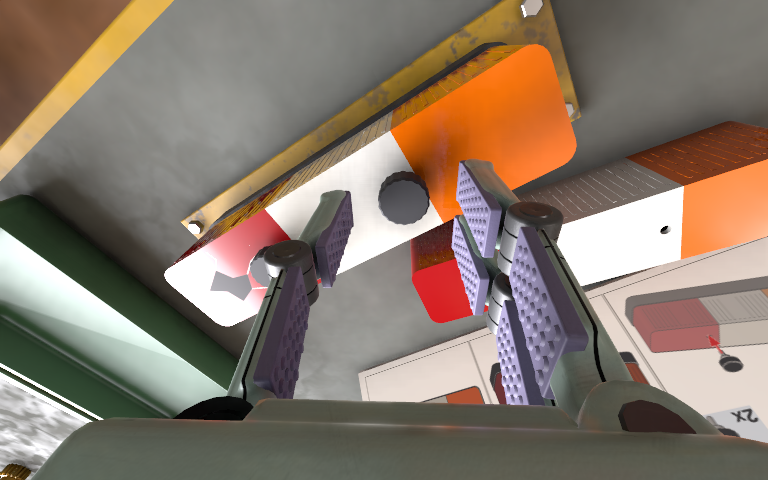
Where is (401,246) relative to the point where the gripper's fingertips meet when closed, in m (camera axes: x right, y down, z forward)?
(0.008, 0.012, 0.156)

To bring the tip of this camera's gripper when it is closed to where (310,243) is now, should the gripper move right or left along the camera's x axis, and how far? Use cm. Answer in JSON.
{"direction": "left", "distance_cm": 3.4}

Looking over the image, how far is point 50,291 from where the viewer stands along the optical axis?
0.334 meters

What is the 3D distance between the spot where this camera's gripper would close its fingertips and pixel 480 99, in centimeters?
6.8

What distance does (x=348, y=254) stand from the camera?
18.7 centimetres

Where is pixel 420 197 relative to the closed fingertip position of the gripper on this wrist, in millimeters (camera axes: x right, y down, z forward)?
(9, -14, 16)

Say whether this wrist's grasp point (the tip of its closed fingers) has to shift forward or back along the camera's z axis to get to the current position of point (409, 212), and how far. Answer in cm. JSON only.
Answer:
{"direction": "forward", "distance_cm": 2.0}

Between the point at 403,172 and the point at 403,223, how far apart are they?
25 millimetres

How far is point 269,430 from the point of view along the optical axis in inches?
1.43

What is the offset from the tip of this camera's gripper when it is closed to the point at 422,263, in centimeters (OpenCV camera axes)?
(2.1, 2.4, 10.2)

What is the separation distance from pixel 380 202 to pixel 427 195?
0.074 ft

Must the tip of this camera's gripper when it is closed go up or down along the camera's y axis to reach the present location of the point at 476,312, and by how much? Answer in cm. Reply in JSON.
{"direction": "down", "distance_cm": 3.3}

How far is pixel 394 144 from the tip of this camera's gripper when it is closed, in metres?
0.046

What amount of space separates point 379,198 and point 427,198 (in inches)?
0.89

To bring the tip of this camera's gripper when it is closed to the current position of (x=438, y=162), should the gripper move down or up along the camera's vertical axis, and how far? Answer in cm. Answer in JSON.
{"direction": "up", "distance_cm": 3.3}

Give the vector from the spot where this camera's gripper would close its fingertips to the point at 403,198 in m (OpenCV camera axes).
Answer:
(0.001, -0.014, 0.016)

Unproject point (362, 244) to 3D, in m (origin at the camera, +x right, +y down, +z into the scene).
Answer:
(-0.013, 0.003, 0.182)

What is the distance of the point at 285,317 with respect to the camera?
75mm

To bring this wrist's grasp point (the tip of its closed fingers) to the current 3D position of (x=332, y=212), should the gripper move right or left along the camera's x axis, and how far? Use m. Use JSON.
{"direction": "left", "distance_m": 0.028}

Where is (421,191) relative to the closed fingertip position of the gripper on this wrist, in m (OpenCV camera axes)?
(0.009, -0.017, 0.014)
